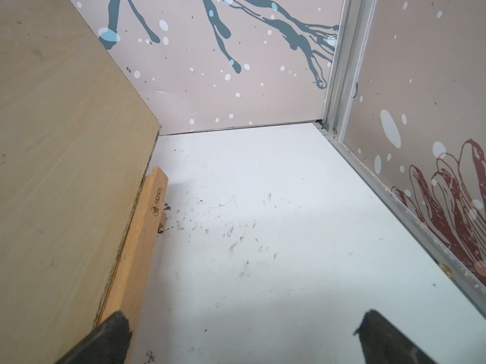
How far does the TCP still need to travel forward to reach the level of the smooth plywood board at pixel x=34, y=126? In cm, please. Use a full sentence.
The remaining forward travel before the fingers are even with the smooth plywood board at pixel x=34, y=126 is 9.2 cm.
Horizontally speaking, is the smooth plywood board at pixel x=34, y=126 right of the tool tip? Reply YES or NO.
NO
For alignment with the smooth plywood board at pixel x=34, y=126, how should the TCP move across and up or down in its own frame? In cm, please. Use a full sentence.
The sideways and vertical offset from the gripper's axis to the smooth plywood board at pixel x=34, y=126 is 14.0 cm left and 5.2 cm up.
